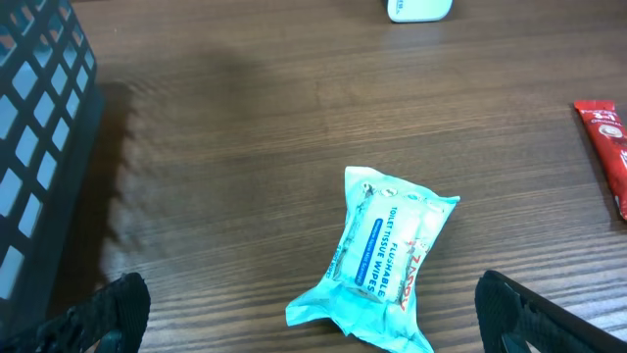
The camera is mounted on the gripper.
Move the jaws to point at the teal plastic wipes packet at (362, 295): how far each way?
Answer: 2.7 centimetres right, then 6.1 centimetres down
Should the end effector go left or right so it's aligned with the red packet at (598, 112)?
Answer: right
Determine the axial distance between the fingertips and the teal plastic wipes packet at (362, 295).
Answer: 5.5 centimetres
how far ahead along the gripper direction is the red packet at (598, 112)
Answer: 23.7 centimetres
